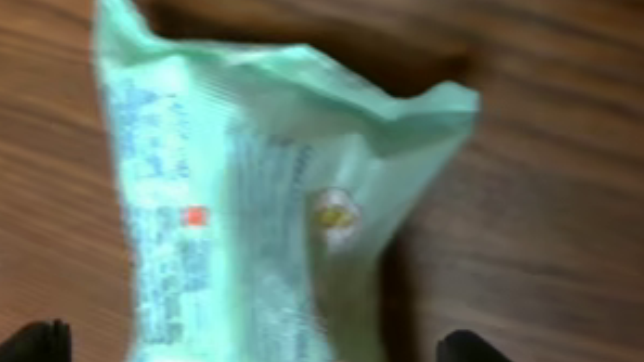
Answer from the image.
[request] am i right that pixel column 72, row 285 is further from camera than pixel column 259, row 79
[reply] yes
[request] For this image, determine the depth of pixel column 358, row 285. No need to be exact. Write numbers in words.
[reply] one hundred fifty-two millimetres
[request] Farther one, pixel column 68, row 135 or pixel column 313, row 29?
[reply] pixel column 68, row 135
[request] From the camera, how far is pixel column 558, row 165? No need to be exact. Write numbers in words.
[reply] one hundred forty-seven millimetres
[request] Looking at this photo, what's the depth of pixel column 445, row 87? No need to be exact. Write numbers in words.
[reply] one hundred thirty-six millimetres
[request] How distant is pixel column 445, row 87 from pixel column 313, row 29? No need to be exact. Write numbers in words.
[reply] thirty-two millimetres
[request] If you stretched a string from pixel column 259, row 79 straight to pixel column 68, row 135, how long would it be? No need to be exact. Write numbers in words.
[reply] seventy-six millimetres
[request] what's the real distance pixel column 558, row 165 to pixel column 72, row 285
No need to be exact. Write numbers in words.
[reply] one hundred thirty-nine millimetres
